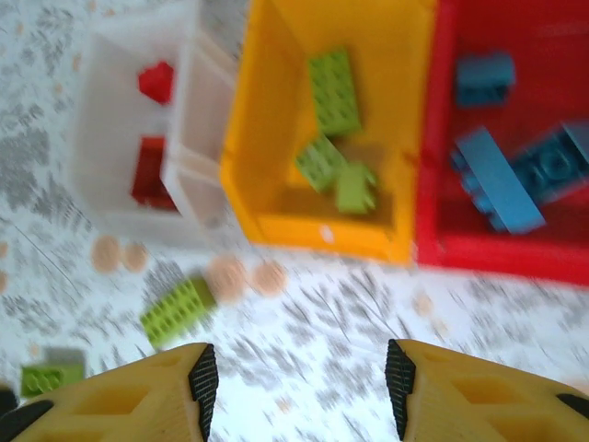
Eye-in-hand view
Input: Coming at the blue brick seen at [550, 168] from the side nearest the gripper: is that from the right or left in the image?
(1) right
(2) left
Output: (2) left
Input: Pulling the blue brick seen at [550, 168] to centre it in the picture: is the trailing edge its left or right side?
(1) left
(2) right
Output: (2) right
